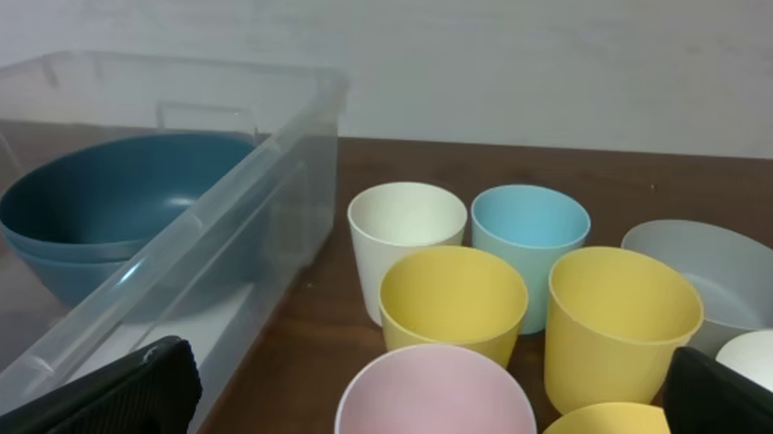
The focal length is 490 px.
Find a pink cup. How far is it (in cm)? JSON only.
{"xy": [436, 418], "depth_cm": 23.0}
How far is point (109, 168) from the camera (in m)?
0.37
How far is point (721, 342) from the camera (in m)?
0.28
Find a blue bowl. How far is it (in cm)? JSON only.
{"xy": [85, 211], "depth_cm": 36.0}
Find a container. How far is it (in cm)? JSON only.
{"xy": [282, 100], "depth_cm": 41.0}
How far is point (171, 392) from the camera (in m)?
0.09
